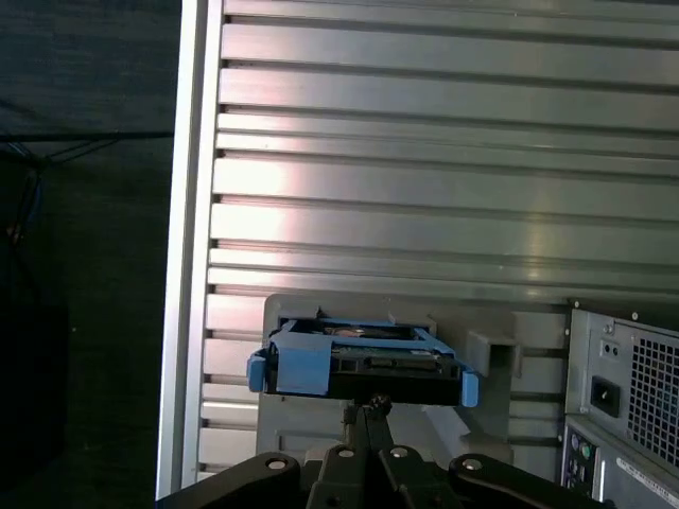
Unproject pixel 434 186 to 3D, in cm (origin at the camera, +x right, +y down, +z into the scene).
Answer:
(8.3, -6.4, 36.8)

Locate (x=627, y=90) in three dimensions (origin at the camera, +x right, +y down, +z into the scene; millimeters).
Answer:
(257, -151, 370)

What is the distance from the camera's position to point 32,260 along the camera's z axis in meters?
1.194

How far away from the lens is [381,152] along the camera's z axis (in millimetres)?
368

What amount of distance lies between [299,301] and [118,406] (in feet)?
3.601

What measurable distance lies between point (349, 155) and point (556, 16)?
22.0 cm

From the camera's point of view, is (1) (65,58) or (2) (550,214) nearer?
(2) (550,214)

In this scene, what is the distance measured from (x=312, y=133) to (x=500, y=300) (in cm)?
22.1

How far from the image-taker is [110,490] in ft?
3.933

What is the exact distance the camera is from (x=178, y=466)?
370 mm

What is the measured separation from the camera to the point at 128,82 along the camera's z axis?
3.954 feet

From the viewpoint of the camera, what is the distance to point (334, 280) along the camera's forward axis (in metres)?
0.369

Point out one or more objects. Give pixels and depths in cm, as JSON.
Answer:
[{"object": "disk", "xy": [361, 366], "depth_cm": 21.5}]

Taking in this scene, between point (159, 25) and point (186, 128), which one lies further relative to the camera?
point (159, 25)

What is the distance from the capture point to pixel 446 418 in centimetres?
28.7

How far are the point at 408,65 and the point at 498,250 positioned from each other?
0.594 ft

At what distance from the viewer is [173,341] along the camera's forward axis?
36.8 cm

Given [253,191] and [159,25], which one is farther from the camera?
[159,25]
